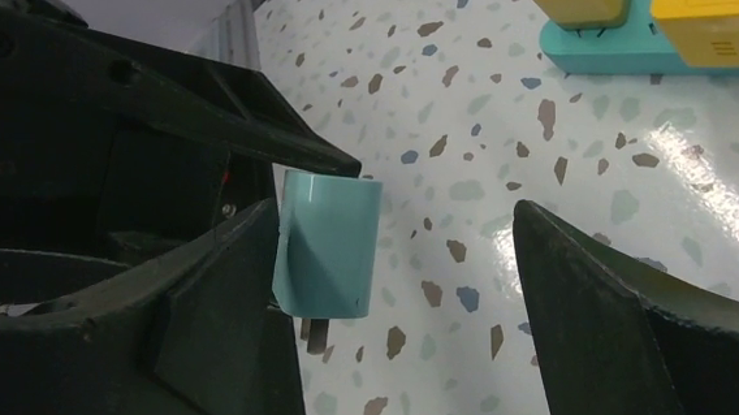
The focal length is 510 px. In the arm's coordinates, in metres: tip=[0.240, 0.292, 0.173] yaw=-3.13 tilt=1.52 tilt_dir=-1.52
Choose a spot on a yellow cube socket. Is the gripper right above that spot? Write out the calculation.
Yellow cube socket: pixel (729, 0)
Spot straight below the gripper: (585, 339)
Offset right in the image ~ 0.109 m
Offset up in the image ~ 0.089 m
Image right, in the arm's axes = (cos(yaw), sin(yaw)) = (cos(-3.13), sin(-3.13)) = (-1.000, -0.012)
Image up, in the arm's axes = (-sin(yaw), cos(yaw)) = (0.012, -1.000)
Move = offset right * image right + offset up * image up = 0.109 * (-1.000, -0.012) + 0.089 * (0.012, -1.000) = (-0.108, -0.090) m
Target = tip + move = (0.240, 0.292) + (-0.108, -0.090) = (0.132, 0.202) m
Length of the move = sqrt((-0.108)**2 + (-0.090)**2) = 0.141 m
Lined up (within 0.02 m)? 0.141 >= 0.02, so no
